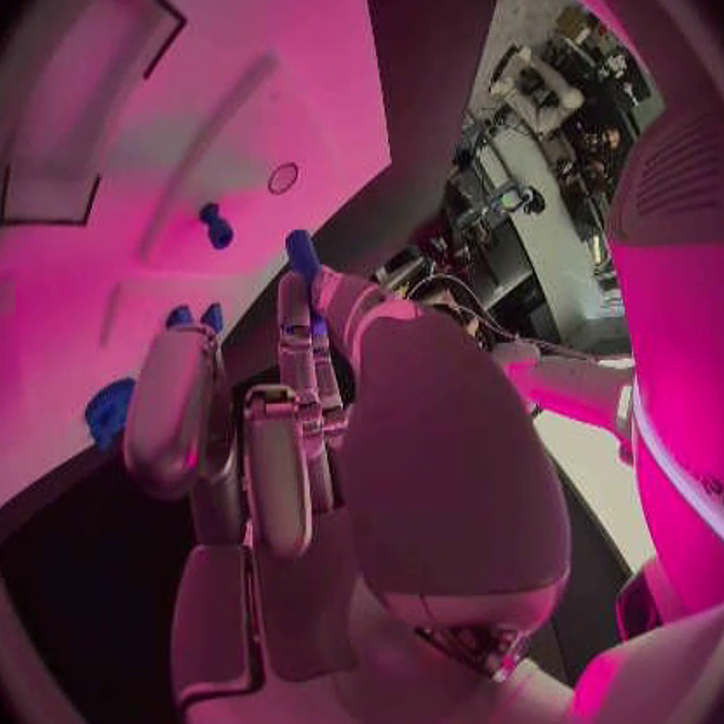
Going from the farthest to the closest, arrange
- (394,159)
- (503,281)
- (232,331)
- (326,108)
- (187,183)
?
1. (503,281)
2. (232,331)
3. (394,159)
4. (326,108)
5. (187,183)

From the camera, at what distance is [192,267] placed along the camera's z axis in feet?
0.449

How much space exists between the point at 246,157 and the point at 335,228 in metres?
0.173

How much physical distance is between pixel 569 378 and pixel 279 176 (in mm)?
475

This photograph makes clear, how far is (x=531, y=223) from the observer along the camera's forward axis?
1915 mm

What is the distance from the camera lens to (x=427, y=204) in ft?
1.366

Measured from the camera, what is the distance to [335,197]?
8.13 inches

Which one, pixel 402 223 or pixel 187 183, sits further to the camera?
pixel 402 223

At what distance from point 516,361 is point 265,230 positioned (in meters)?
0.450

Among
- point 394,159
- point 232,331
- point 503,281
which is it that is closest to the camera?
point 394,159

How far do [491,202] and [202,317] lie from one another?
4.718 ft

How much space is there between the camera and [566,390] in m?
0.315

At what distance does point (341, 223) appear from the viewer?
0.874 feet

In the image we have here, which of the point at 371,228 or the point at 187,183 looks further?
the point at 371,228

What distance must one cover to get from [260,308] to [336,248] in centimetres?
12.8

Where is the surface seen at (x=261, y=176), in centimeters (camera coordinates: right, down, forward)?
(-6.3, -9.3, 12.2)

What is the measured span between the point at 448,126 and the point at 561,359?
0.376 meters

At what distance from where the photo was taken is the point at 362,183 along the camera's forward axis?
0.217 m

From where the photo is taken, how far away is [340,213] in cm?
24.0

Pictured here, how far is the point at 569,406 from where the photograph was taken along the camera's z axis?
0.309 metres

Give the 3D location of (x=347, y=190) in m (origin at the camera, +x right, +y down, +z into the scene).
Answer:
(-0.016, -0.137, 0.210)

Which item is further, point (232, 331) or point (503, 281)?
point (503, 281)

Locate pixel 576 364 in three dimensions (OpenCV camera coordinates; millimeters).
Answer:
(384, 2, 311)
